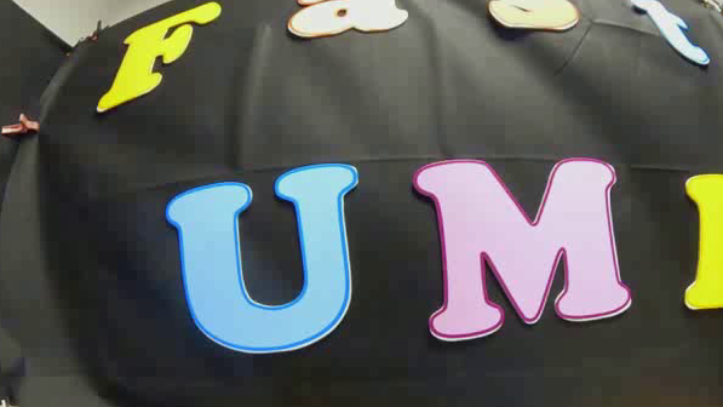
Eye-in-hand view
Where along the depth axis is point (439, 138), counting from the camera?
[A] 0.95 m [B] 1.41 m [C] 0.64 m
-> C
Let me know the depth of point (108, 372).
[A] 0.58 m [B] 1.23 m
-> A
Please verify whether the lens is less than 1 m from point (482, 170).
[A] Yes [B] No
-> A
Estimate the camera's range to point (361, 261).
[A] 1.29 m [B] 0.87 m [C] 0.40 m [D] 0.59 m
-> D
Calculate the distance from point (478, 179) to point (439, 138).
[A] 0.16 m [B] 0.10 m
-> B
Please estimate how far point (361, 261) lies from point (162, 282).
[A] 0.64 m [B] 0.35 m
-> B
